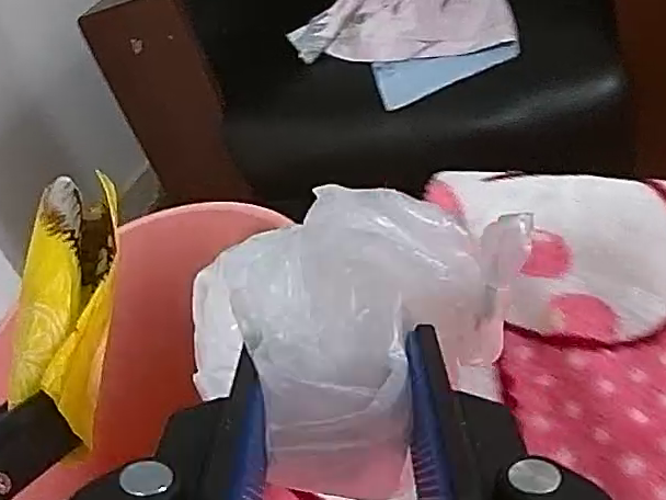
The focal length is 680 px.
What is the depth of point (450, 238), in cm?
14.3
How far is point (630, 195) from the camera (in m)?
0.32
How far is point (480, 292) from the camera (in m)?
0.14
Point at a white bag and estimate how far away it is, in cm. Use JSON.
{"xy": [324, 297], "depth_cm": 12.9}
